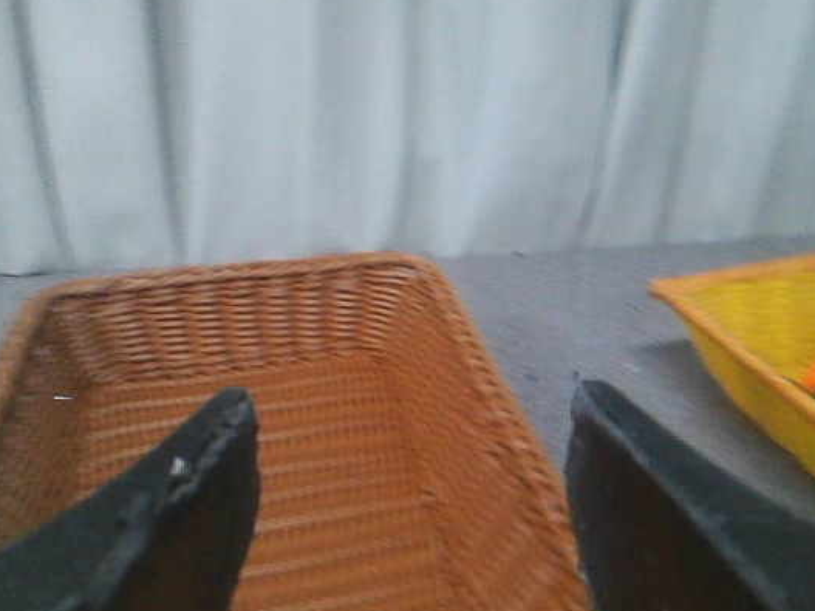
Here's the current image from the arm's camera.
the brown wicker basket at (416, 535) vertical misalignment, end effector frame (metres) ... 0.170 down
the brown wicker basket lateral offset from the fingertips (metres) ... 0.005 to the right
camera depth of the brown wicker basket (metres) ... 0.350
